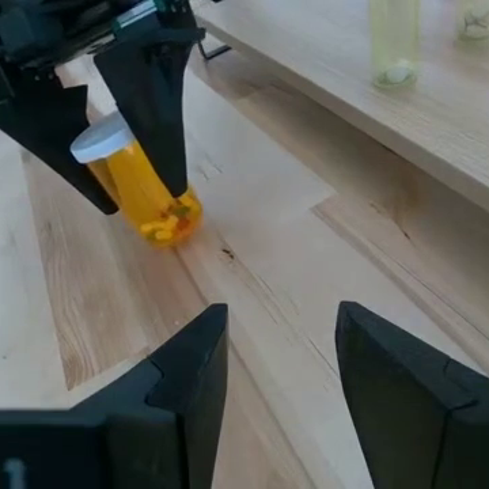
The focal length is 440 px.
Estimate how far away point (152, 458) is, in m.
0.047
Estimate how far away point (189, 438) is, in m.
0.064
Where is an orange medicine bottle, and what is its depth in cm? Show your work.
Pixel: (150, 190)
Edges: (88, 127), (187, 237)
Size in the image = √((187 − 88)² + (237 − 127)²) = 148 px
True size ≈ 7.9 cm
Depth = focal length × true size ÷ size in the image = 440 × 7.9 ÷ 148 = 23.5 cm
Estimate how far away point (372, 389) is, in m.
0.081
